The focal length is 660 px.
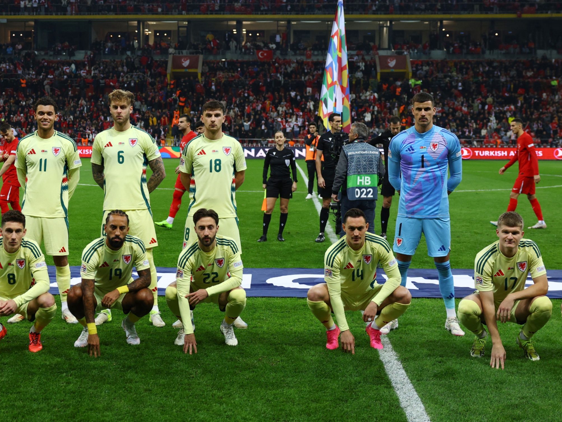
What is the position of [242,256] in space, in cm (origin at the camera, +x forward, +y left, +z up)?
(967, 57, -67)

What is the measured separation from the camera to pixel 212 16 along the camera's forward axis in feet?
163

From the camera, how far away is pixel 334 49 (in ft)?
57.8

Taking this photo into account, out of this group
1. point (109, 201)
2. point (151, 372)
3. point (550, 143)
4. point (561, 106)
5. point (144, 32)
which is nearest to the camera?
point (151, 372)

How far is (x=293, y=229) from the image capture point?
488 inches

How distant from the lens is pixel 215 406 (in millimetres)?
4374

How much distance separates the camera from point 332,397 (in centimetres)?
457

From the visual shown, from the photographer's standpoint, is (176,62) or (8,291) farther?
(176,62)

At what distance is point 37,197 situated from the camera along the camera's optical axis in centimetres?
636

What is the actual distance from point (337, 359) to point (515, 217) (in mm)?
1836

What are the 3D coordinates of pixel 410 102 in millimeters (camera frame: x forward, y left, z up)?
(42524, -8273, 6954)

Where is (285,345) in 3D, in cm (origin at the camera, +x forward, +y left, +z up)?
(569, -4, -117)

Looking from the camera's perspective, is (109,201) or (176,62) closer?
(109,201)

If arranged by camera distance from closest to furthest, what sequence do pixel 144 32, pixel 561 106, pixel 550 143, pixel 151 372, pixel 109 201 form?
pixel 151 372 < pixel 109 201 < pixel 550 143 < pixel 561 106 < pixel 144 32

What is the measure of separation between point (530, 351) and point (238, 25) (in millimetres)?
49479

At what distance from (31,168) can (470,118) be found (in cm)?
3907

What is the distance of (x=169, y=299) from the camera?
5.79 m

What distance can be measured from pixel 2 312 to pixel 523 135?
1042 cm

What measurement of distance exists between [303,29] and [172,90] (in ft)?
43.7

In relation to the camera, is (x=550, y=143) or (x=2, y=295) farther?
(x=550, y=143)

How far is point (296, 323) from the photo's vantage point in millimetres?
6380

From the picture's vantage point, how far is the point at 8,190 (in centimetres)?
1071

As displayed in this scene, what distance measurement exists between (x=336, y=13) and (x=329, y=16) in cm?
3326
